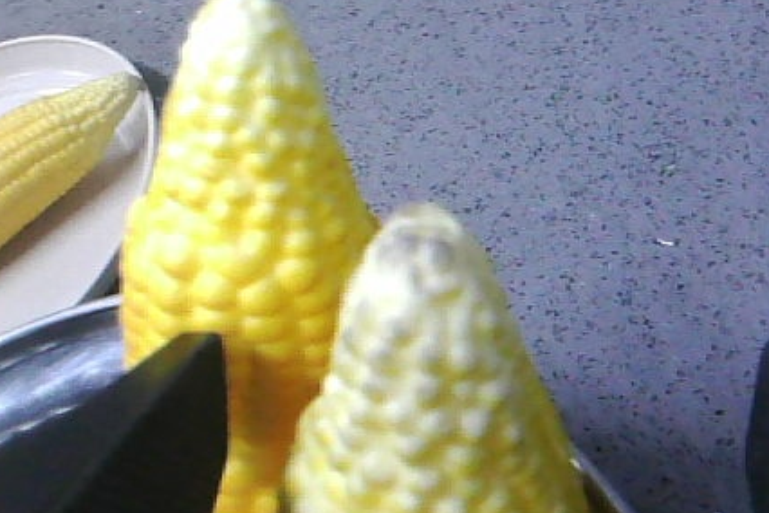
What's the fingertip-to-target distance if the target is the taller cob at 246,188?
1.7 inches away.
